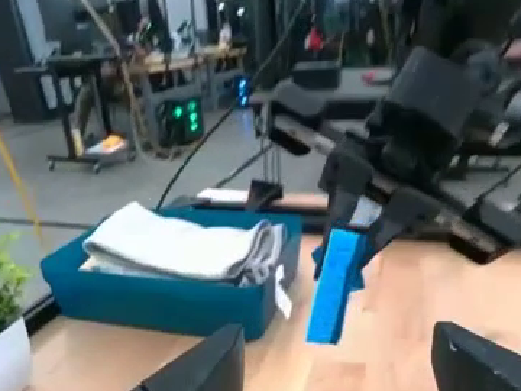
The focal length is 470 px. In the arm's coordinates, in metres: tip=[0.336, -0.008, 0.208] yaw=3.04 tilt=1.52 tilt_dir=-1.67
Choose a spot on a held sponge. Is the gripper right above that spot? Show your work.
Held sponge: at (332, 288)
Where the gripper would land: below the picture
Offset right in the picture ~ 0.010 m
Offset up in the picture ~ 0.126 m
Picture right, in the arm's axes = (cos(yaw), sin(yaw)) = (cos(3.04), sin(3.04)) = (-0.995, 0.101)
Picture up, in the arm's axes = (-sin(yaw), cos(yaw)) = (-0.101, -0.995)
Move = offset right * picture right + offset up * picture up = 0.010 * (-0.995, 0.101) + 0.126 * (-0.101, -0.995) = (-0.023, -0.124) m
New position = tip + move = (0.336, -0.008) + (-0.023, -0.124) = (0.313, -0.132) m
Distance to move = sqrt((-0.023)**2 + (-0.124)**2) = 0.126 m
Lined up (within 0.02 m)? 0.126 >= 0.02, so no
